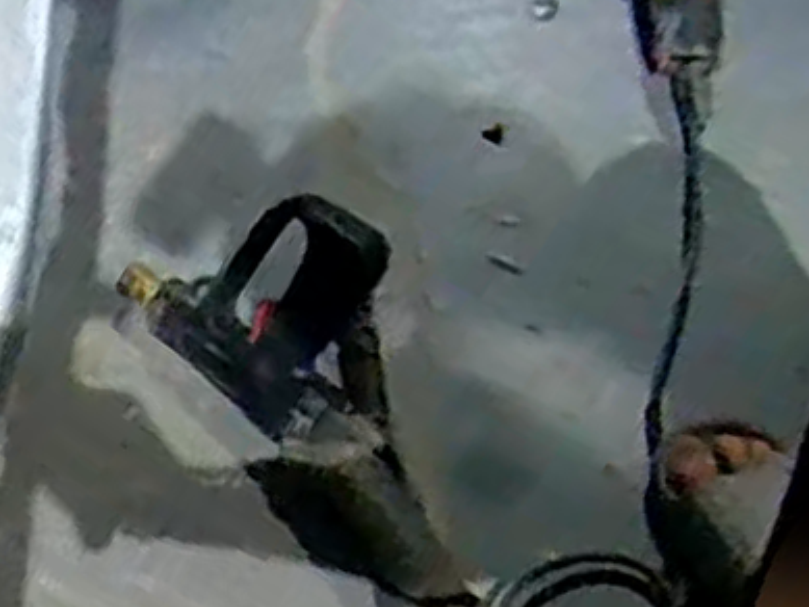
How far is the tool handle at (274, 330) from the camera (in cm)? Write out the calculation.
Edge pixels: (115, 286), (379, 286)
Actual span ~ 17.7 cm
Span in the image = 379 - 115 = 264 px
Focal length ~ 1250 px
Distance from the camera = focal length * actual span / span in the image = 1250 * 17.7 / 264 = 83.8 cm
